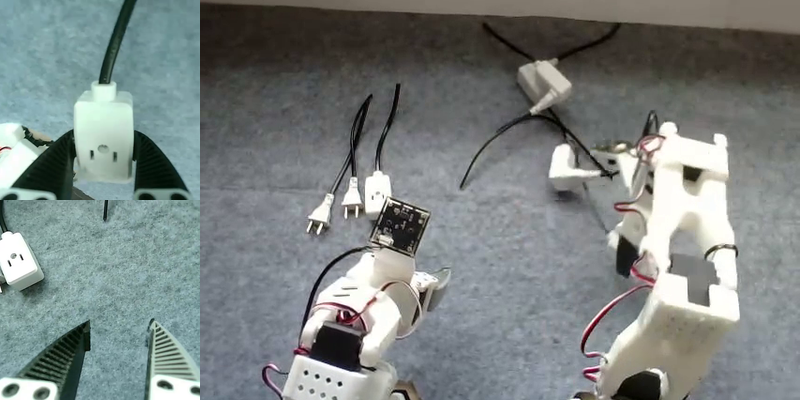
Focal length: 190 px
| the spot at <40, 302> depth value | 17.8 centimeters |
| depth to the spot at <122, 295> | 17.4 centimeters |
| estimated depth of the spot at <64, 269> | 18.5 centimeters |
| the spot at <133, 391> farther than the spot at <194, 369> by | 6.7 centimeters |
